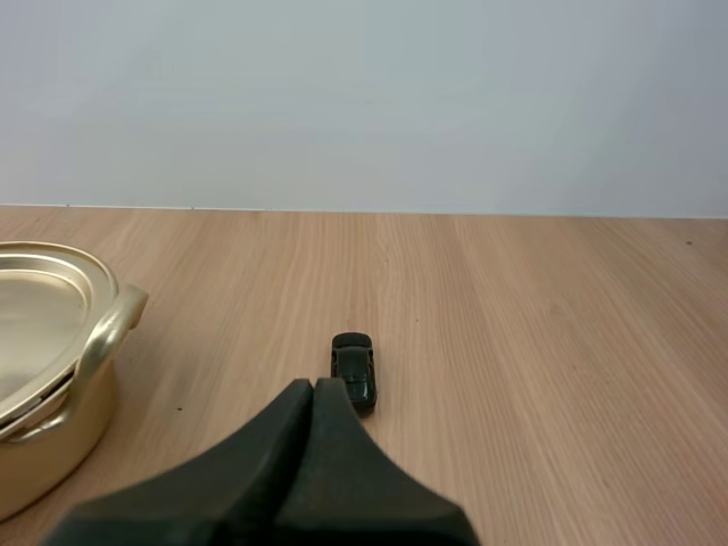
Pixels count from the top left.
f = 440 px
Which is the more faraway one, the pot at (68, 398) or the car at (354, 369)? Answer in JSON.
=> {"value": "car"}
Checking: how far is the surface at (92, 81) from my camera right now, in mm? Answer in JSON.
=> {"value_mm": 406}
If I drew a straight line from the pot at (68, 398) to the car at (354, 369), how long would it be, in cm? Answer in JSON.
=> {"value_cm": 14.7}
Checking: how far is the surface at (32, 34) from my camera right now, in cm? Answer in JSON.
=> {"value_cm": 38.3}
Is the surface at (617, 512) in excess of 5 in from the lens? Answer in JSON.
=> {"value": true}
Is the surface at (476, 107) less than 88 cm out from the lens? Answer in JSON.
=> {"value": true}
